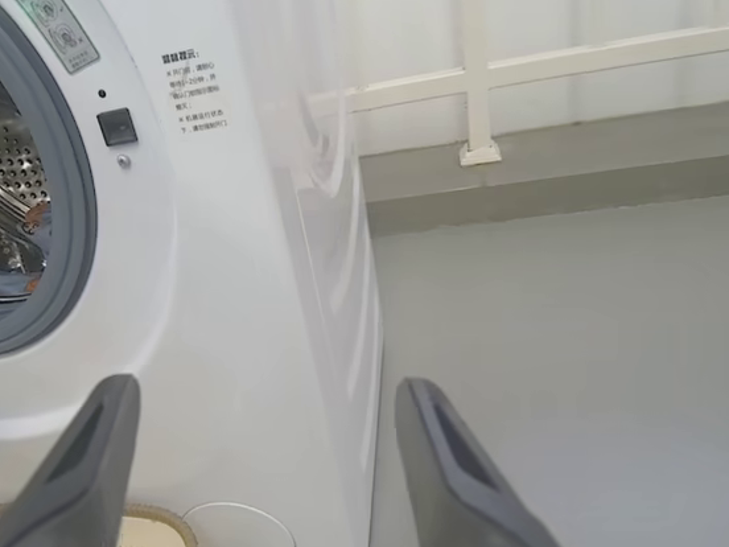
1. Is the distance from the camera to pixel (223, 444) smaller than the distance from the camera to the white railing at (657, 41)?
yes
2. Is the distance from the camera to pixel (696, 336) smaller than the distance from the camera to pixel (283, 118)?
no
3. Is the distance from the camera to pixel (723, 3) smaller than the distance from the camera to pixel (20, 264)?
no
4. Is the distance from the camera to pixel (128, 19) smaller than the distance from the camera to pixel (540, 416)?
yes
5. What distance separates the white railing at (657, 41) from pixel (283, 118)?
approx. 87.2 centimetres
